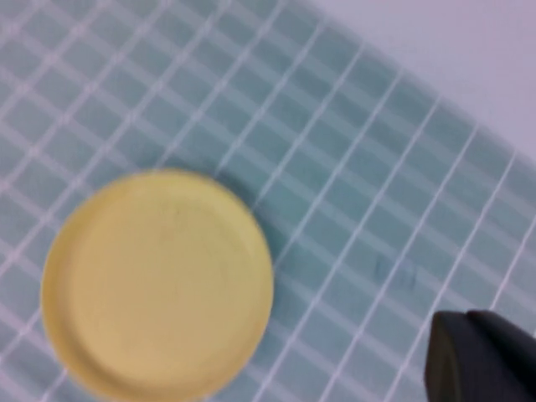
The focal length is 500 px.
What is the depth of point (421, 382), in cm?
46.5
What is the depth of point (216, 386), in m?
0.422
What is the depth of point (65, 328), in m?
0.422
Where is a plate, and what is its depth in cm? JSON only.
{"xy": [157, 283], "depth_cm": 44.7}
